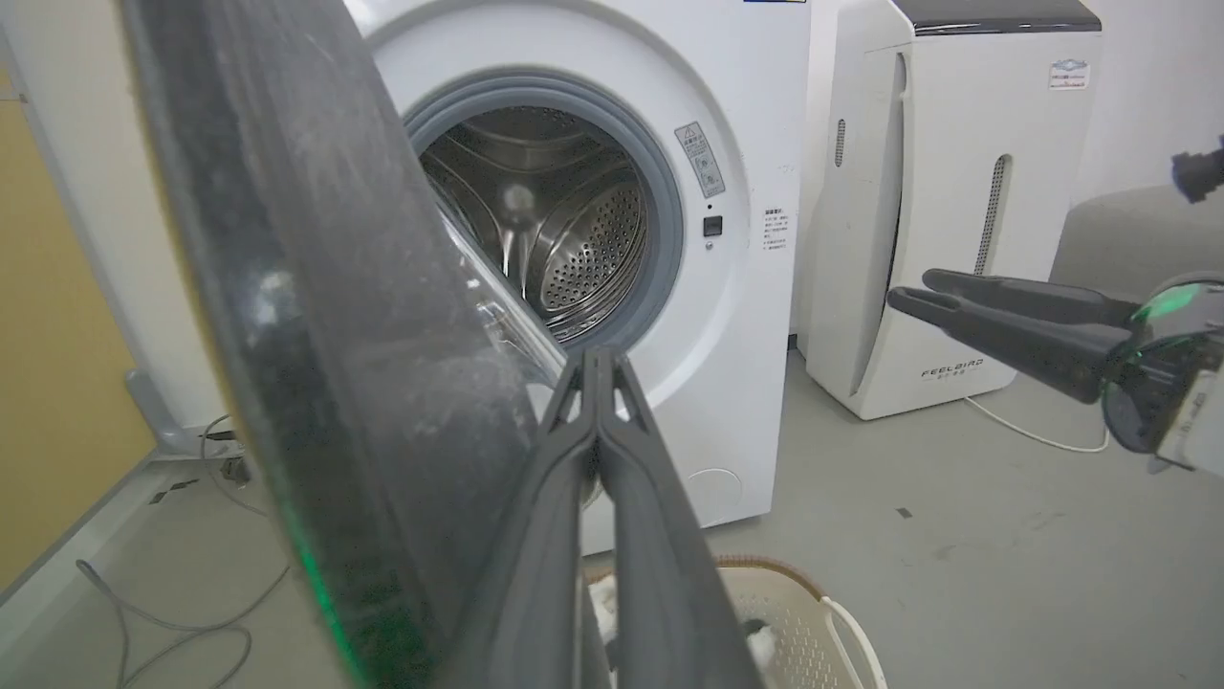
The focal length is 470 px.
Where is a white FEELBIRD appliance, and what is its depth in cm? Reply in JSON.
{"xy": [937, 190], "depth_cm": 71.8}
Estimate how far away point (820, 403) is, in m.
1.011
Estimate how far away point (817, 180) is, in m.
1.019
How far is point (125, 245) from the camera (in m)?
0.858
